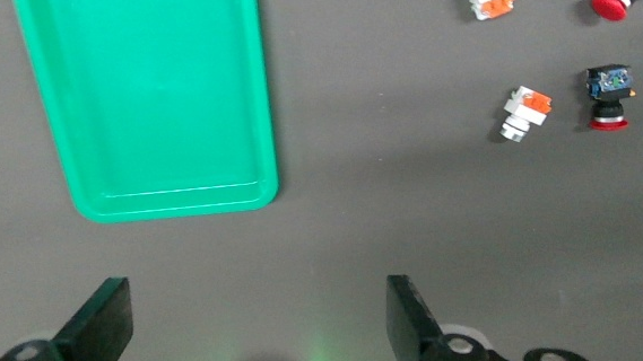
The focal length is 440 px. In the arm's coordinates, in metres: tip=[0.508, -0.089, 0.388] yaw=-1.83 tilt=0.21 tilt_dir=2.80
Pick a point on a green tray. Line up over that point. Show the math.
Green tray: pixel (140, 27)
Going straight down, the gripper lands at: (284, 97)
Error right in the image ≈ -0.167 m
Error up in the image ≈ 0.088 m
Image right, in the arm's axes = (cos(yaw), sin(yaw)) = (cos(-1.83), sin(-1.83)) = (-0.256, -0.967)
Image up, in the arm's axes = (-sin(yaw), cos(yaw)) = (0.967, -0.256)
Move = error right * image right + error up * image up = -0.167 * (-0.256, -0.967) + 0.088 * (0.967, -0.256) = (0.128, 0.139) m
Target = tip + move = (0.508, -0.089) + (0.128, 0.139) = (0.636, 0.050) m
Length of the move = sqrt(0.128^2 + 0.139^2) = 0.189 m
Already lined up (within 0.02 m)? 0.189 >= 0.02, so no
